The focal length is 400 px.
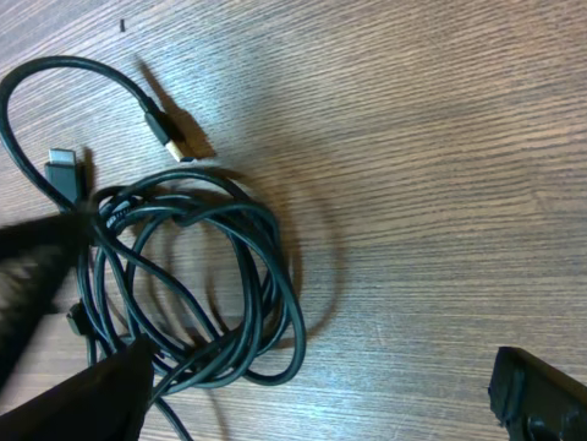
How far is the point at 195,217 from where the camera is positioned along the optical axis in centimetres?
21.0

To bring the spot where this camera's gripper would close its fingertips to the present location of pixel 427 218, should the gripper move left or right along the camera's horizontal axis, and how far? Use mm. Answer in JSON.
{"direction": "right", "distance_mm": 53}

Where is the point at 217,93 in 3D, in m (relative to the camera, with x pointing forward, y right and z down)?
(0.208, -0.039, -0.065)

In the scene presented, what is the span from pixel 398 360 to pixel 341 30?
161 mm

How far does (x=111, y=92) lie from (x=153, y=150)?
0.042m

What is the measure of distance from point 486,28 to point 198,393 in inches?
10.56

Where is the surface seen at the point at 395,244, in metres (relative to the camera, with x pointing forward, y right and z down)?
(0.184, 0.049, 0.011)

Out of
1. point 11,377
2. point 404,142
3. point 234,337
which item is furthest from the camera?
point 234,337

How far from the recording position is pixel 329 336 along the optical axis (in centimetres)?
21.4

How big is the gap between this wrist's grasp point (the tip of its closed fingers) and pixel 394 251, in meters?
0.101

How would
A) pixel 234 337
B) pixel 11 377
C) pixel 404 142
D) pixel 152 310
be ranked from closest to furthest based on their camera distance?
1. pixel 11 377
2. pixel 404 142
3. pixel 234 337
4. pixel 152 310

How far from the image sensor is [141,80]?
8.97 inches

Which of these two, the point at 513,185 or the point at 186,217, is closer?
the point at 513,185

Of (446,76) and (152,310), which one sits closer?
(446,76)

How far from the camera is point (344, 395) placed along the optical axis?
0.220m

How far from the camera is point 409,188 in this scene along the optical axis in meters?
0.175

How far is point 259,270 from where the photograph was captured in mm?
223

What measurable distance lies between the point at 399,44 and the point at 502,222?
0.086 meters

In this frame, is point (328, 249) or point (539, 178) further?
point (328, 249)

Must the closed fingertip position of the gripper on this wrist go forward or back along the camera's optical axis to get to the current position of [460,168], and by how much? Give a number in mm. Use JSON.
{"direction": "forward", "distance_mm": 68}

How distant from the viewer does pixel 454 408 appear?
0.192 metres

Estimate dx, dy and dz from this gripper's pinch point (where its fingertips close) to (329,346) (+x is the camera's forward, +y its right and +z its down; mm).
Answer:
(121, 12, 34)

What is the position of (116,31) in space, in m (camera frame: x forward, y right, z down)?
(0.227, -0.097, -0.105)

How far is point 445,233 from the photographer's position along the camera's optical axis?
172mm

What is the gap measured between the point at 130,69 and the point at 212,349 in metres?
0.167

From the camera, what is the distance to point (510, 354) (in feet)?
0.282

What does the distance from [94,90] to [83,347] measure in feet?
0.639
